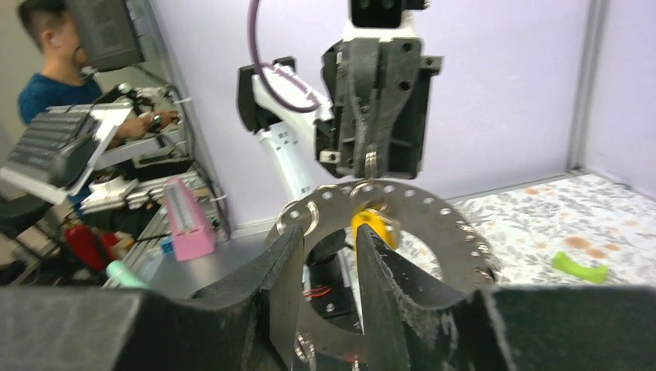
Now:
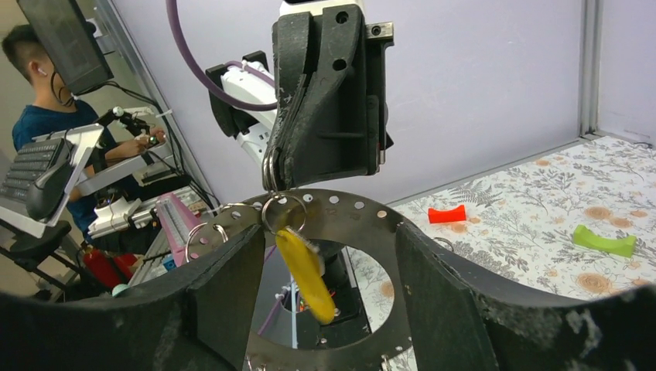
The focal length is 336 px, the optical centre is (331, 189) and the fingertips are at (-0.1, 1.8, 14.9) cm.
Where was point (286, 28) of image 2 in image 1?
[358, 48]
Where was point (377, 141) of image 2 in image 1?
[419, 152]
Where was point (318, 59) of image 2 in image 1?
[385, 78]
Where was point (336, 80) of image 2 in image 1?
[403, 98]
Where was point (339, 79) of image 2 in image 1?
[405, 98]
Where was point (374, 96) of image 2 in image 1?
[422, 115]
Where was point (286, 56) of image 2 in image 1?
[358, 72]
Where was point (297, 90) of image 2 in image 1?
[371, 101]
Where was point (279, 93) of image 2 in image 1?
[357, 101]
